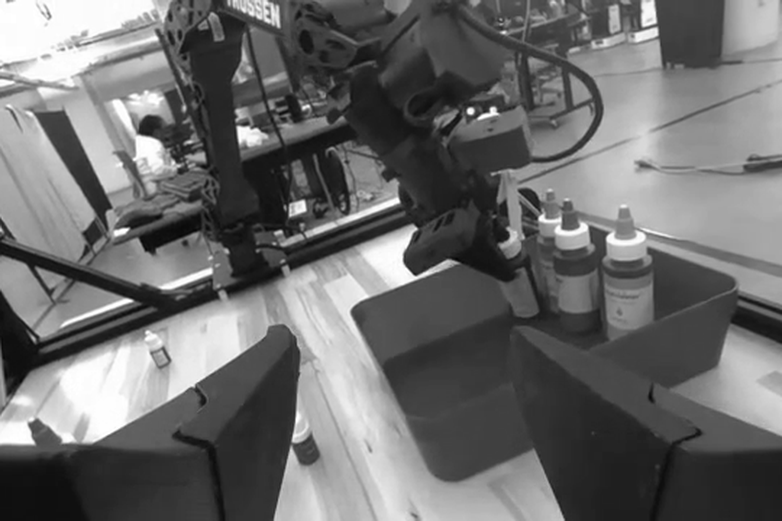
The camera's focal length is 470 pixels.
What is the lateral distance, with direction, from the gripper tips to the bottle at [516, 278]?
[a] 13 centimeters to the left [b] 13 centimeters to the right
b
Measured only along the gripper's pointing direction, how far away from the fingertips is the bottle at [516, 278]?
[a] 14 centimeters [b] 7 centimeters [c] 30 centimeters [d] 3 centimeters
c
